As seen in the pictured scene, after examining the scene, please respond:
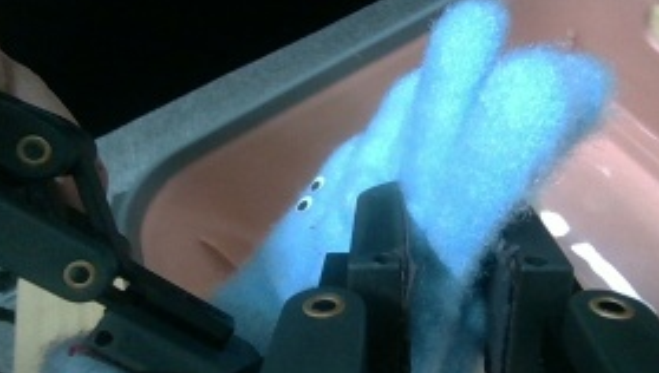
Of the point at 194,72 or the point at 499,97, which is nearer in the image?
the point at 499,97

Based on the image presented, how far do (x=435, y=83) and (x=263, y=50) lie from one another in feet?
3.782

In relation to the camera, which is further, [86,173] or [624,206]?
[624,206]

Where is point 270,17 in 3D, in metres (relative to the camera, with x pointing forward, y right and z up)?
(1.142, -0.123, 0.364)

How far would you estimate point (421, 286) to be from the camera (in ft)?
0.272

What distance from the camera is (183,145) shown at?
10.01 inches

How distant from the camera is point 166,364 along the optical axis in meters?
0.083

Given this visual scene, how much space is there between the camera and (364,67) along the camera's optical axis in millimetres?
259

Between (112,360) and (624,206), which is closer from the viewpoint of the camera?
(112,360)

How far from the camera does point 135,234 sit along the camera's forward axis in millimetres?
238

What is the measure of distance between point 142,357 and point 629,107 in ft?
0.923

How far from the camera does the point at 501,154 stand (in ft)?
0.259

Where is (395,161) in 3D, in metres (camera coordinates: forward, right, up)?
(0.100, 0.013, 0.005)

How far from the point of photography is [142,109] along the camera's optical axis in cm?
119.0

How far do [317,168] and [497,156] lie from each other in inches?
8.25

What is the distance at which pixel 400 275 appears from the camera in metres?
0.070

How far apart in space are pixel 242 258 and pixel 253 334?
0.664 ft

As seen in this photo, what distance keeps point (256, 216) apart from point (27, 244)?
0.202 meters

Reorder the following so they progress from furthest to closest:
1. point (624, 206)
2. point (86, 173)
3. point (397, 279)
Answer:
point (624, 206) → point (86, 173) → point (397, 279)

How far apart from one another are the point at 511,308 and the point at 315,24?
3.893 feet

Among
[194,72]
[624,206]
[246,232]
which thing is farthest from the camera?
[194,72]

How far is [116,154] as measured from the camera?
121.9cm

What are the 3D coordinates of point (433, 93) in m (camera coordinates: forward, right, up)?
(0.091, 0.019, 0.017)
